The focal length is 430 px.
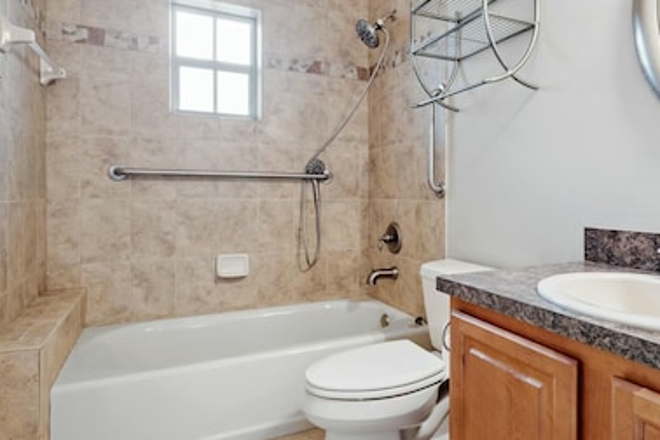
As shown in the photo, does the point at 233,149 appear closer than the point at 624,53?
No

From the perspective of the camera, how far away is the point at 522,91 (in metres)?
1.49

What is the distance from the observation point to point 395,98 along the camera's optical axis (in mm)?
2404

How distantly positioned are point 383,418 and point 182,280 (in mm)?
1485

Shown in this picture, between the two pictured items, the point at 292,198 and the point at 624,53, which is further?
the point at 292,198

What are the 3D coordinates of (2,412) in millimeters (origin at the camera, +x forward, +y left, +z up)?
(1543, 988, -583)

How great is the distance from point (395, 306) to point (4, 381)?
167 centimetres

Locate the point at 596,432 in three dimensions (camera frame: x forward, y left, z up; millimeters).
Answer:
(736, -477, -375)

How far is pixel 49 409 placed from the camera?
168 cm

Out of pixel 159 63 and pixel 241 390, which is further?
pixel 159 63

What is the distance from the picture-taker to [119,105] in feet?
7.69

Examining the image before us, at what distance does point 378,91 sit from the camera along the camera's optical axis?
2616mm

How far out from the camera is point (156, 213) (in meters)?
2.44

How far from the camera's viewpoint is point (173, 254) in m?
2.48

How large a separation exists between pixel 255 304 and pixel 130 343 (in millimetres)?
638

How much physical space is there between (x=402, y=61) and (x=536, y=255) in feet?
4.46

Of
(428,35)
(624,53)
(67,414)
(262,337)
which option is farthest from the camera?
(262,337)

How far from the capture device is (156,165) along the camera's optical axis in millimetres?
2424

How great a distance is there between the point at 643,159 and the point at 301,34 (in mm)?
2077

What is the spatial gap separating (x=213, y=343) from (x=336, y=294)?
2.48ft

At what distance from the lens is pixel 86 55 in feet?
7.44

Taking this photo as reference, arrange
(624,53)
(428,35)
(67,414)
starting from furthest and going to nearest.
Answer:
(428,35) > (67,414) > (624,53)

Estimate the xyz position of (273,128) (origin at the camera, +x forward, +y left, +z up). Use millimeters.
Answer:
(2597, 317, 560)
